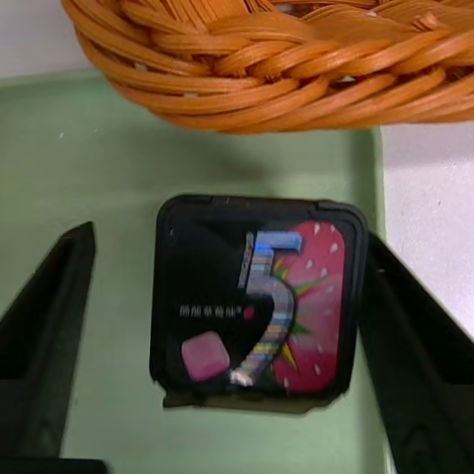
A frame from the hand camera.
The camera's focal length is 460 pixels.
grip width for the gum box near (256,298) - 0.041 m
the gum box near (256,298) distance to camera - 0.092 m
